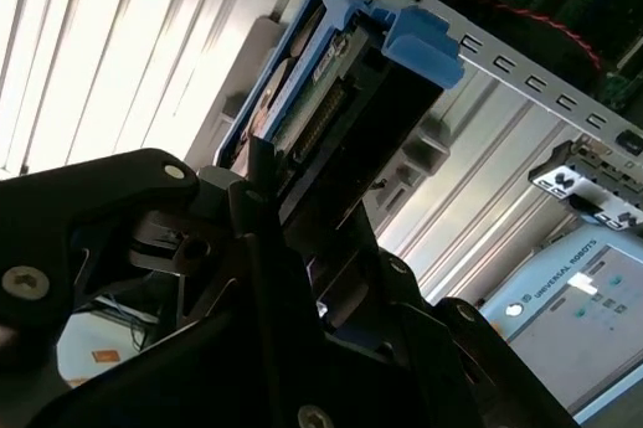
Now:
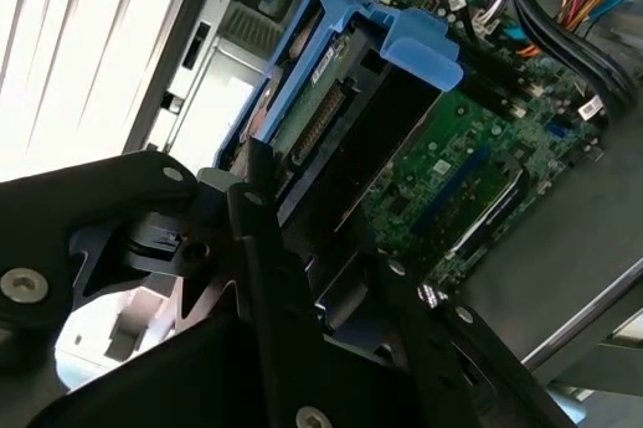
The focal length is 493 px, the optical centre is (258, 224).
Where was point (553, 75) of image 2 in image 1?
out of view
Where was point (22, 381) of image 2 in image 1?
on the gripper
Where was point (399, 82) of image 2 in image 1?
moved
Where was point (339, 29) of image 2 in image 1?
moved
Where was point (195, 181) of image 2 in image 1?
on the gripper
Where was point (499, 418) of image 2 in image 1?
on the gripper
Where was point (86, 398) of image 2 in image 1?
on the gripper
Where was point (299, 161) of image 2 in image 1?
moved
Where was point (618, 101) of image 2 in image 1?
out of view
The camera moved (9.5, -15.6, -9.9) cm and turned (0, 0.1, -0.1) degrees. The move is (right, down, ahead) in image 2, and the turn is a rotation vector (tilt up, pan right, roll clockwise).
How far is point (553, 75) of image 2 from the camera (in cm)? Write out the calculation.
Match in image 1: out of view, so can't triangulate
Depth ≈ 40.7 cm
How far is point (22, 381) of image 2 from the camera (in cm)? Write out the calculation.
Match in image 1: it moves with the camera, so can't triangulate
Depth ≈ 6.9 cm
